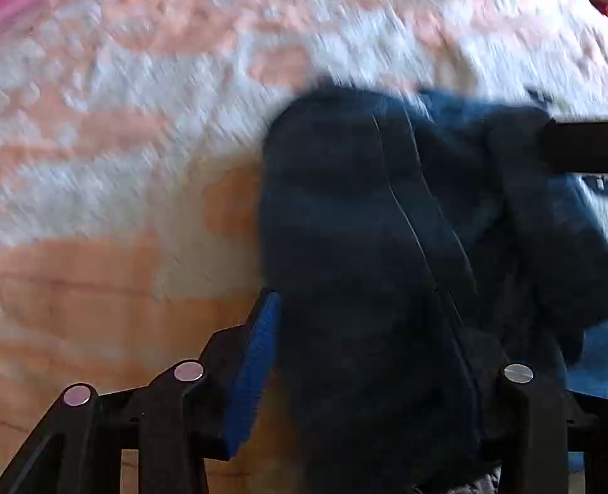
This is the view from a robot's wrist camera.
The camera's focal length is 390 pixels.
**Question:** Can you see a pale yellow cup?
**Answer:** No.

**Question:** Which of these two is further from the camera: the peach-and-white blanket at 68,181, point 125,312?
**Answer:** peach-and-white blanket at 68,181

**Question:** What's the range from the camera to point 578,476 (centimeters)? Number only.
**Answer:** 12.0

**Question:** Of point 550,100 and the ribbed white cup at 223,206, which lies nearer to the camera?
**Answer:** Not in frame.

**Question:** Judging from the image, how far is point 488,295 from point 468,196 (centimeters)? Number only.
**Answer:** 3.9

